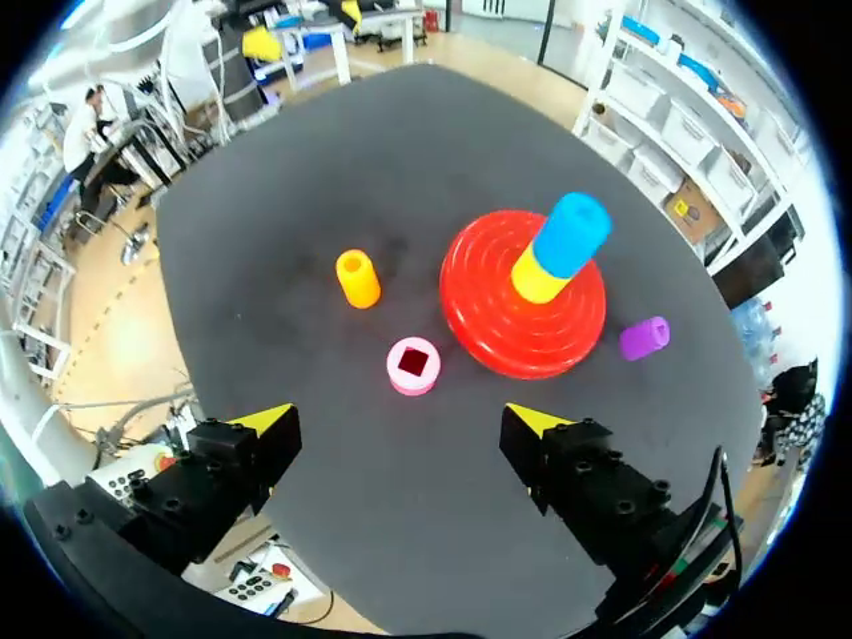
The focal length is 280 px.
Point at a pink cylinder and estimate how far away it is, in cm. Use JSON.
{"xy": [413, 358], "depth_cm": 18.6}
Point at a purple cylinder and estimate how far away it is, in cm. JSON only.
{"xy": [640, 340], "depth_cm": 20.7}
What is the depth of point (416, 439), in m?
0.21
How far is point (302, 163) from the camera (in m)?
0.34
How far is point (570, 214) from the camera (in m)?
0.15
